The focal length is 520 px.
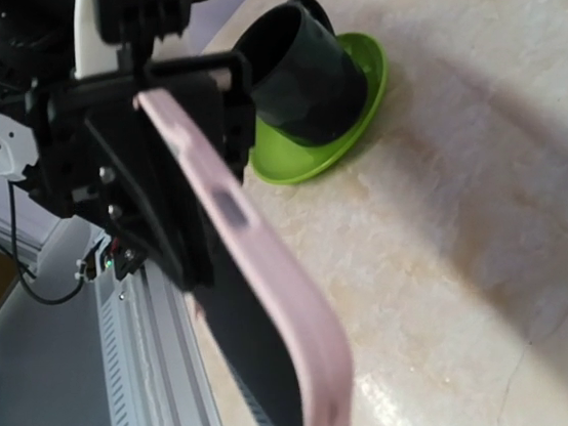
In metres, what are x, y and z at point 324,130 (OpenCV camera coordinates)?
(0.031, -0.064, 0.400)

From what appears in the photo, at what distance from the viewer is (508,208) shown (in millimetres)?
280

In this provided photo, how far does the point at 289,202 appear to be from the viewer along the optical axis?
42.3 cm

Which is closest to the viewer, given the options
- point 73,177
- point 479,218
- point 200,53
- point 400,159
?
point 73,177

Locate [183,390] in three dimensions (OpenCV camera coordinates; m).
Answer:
(-0.081, 0.144, 0.406)

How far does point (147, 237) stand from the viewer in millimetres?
208

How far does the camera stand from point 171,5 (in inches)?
6.90

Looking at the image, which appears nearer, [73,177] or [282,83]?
[73,177]

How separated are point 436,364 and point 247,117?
16.2cm

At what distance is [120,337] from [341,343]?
46.3cm

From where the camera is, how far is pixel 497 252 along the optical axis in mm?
273

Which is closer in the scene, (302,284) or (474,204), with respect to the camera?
(302,284)

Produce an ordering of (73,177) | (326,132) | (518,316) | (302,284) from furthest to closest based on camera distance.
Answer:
1. (326,132)
2. (518,316)
3. (73,177)
4. (302,284)

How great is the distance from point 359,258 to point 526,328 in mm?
125

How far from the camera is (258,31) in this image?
412 mm

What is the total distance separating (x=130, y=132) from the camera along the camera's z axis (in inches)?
7.52

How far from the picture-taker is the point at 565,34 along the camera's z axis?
0.301m

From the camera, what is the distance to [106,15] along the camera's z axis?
0.168 meters

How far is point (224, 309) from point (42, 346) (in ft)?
2.006

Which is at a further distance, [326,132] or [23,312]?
[23,312]

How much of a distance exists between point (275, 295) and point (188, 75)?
14.1 cm

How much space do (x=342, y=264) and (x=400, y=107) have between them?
0.417 ft

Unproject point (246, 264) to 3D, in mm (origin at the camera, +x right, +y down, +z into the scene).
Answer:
(-8, 11, 115)
